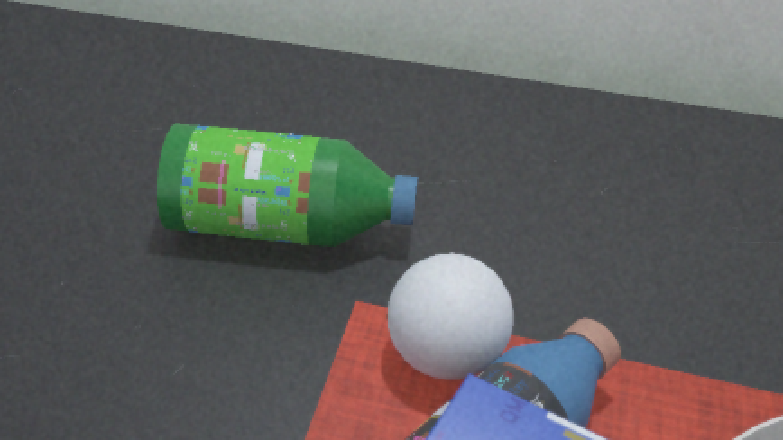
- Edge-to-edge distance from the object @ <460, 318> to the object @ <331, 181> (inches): 2
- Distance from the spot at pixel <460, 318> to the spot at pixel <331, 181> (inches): 5
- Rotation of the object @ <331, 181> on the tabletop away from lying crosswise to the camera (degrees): 6
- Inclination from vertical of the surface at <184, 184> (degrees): 34
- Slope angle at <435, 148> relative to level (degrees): 0
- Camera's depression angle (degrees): 42
